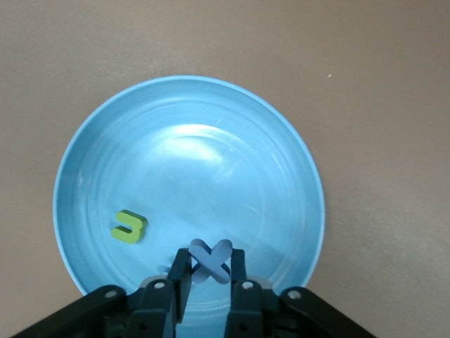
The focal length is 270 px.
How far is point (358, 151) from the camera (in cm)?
20.8
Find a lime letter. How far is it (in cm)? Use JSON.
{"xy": [140, 228], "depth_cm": 21.2}
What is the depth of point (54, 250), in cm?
23.0
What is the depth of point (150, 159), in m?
0.214
